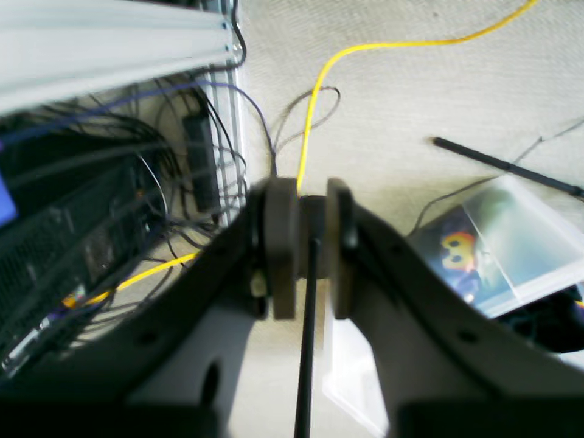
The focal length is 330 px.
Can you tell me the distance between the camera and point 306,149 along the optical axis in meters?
0.673

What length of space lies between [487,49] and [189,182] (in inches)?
24.16

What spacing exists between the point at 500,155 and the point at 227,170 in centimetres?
55.0

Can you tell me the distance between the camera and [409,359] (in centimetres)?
6.7

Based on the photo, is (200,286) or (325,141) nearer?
(200,286)

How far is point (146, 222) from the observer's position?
0.704 m

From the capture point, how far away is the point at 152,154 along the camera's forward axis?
67.9 cm

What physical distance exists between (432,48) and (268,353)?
2.794ft

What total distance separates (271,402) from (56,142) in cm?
93.5

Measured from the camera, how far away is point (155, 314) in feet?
0.217

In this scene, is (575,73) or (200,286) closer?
(200,286)

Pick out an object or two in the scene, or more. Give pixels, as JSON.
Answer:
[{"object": "clear plastic bin", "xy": [528, 267]}, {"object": "yellow cable", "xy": [354, 48]}]

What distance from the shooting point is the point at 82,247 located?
0.526 metres

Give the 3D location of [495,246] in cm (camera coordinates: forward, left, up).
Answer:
(56.4, -35.6, -4.8)

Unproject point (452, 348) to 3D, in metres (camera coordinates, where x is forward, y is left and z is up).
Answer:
(0.055, -0.027, -0.022)

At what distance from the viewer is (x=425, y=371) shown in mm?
61

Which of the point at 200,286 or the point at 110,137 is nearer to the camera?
the point at 200,286

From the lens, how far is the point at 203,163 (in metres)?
0.679
